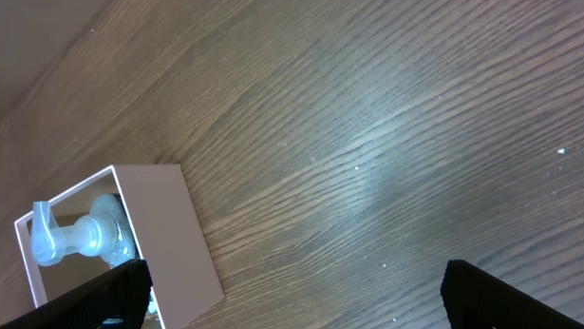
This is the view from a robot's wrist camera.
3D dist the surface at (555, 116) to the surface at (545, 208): 0.084 meters
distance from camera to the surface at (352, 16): 0.339 meters
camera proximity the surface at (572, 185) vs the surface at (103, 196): the surface at (572, 185)
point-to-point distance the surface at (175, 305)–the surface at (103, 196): 0.141 meters
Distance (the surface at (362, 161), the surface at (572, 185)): 0.185 meters
